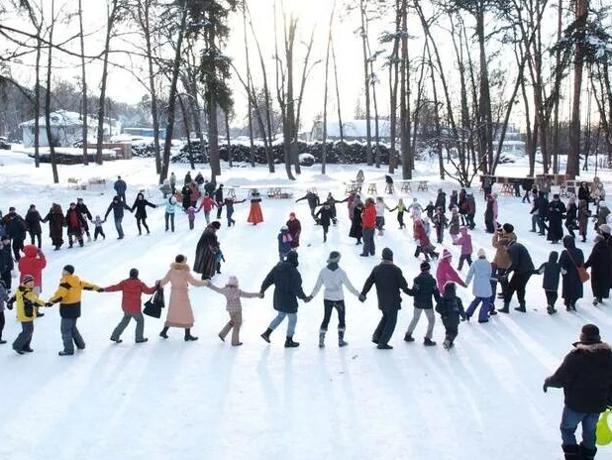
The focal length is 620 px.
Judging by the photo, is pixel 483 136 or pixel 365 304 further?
pixel 483 136

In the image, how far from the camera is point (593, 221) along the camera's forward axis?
2092 cm

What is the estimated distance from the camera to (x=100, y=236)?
19090mm

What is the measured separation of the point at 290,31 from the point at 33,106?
33.2 m

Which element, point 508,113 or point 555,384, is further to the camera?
point 508,113

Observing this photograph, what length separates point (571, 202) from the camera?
18.6 m

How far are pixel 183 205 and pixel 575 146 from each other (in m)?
20.4

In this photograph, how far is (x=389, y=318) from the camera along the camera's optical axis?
29.7 feet

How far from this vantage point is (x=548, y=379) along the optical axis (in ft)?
18.1

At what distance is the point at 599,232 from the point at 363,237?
5.66 meters

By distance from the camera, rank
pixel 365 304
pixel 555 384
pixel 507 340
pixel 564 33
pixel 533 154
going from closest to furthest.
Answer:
pixel 555 384 → pixel 507 340 → pixel 365 304 → pixel 564 33 → pixel 533 154

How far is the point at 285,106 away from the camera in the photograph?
39446 millimetres

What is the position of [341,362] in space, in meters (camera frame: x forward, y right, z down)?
(8.57, 0.48, 1.81)

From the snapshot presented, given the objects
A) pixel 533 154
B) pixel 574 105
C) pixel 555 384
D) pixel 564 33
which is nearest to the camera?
pixel 555 384

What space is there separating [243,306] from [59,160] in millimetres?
37165

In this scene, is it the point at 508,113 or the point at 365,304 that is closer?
the point at 365,304

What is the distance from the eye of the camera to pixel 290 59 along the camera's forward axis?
123 ft

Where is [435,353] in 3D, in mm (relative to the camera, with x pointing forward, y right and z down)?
(8905, 1838, 1754)

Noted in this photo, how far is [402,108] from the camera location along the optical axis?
113ft

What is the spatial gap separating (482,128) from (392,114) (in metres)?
9.03

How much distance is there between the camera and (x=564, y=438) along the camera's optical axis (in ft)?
18.3

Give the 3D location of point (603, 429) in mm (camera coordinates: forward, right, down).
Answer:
(5692, 2695, 1807)

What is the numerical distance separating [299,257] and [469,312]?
255 inches
